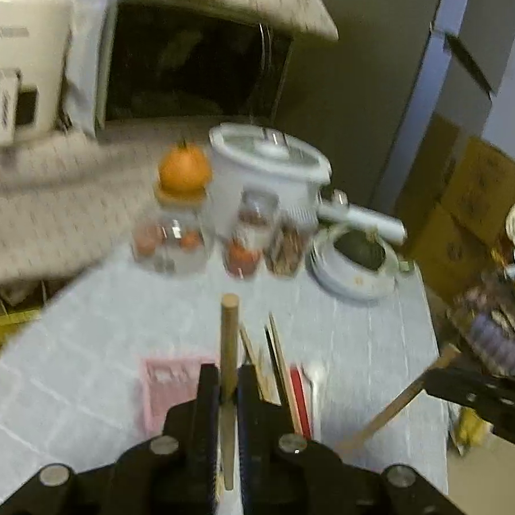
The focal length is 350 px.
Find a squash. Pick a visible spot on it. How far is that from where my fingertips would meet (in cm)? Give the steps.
Where the fingertips would meet: pixel (226, 379), depth ≈ 13.1 cm
Squash: pixel (186, 173), depth ≈ 48.1 cm
Ahead = object depth − fingertip depth = 48.1 − 13.1 = 35.0 cm
Right of the fingertips ≈ -5.7 cm
Down from the fingertips ≈ -19.7 cm
Straight-line distance = √(ahead² + right² + down²) = √(35.0² + (-5.7)² + (-19.7)²) = 40.6 cm
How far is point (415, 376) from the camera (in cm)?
50.0
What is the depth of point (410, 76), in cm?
65.4
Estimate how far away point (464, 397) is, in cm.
16.9
